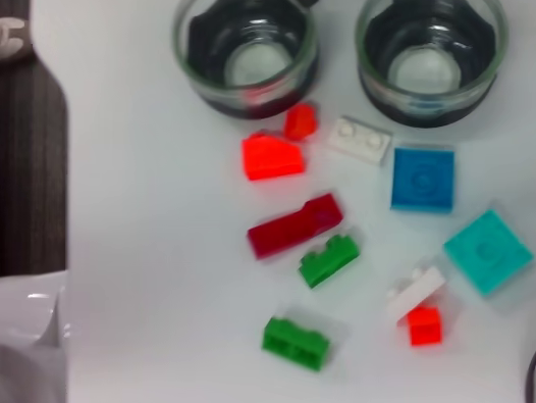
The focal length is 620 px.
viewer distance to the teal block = 30.9 centimeters
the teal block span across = 3.3 centimeters
